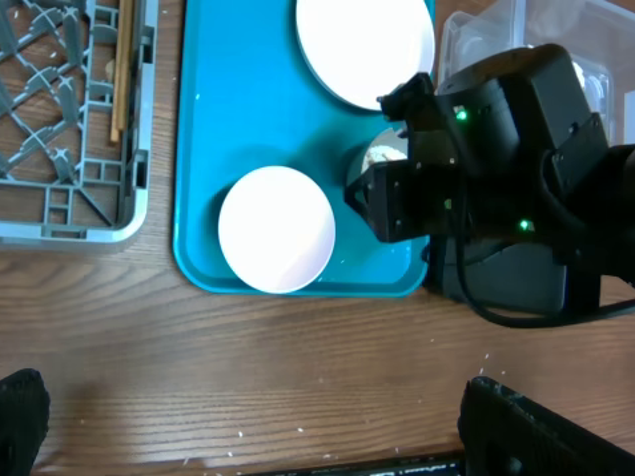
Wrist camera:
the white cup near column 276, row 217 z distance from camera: 44 cm
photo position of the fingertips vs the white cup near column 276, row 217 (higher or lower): lower
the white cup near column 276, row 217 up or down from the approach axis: down
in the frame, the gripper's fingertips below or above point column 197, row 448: above
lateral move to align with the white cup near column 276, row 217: right: 2 cm
